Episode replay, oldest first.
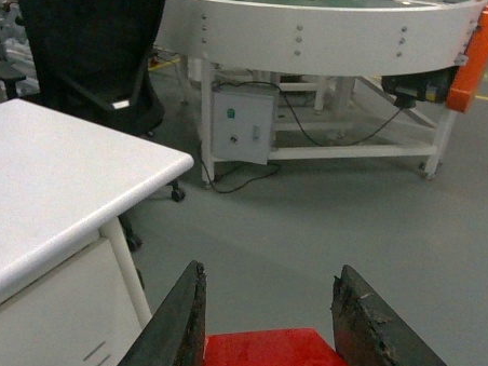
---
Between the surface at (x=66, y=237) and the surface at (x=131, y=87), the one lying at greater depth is the surface at (x=131, y=87).
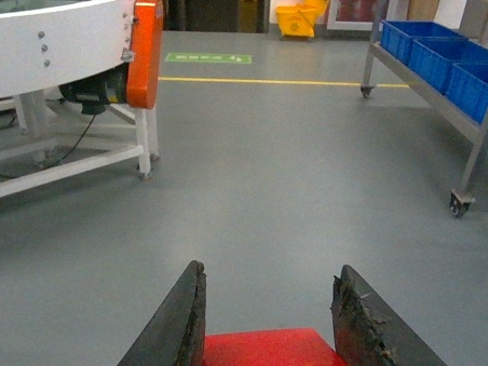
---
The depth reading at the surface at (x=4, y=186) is 5 feet.
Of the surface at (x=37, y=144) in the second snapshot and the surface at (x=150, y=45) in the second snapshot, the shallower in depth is the surface at (x=150, y=45) in the second snapshot.
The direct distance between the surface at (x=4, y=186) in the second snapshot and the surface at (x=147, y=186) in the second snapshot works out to 2 feet.
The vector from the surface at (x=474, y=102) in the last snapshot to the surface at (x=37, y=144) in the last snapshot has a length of 6 feet.
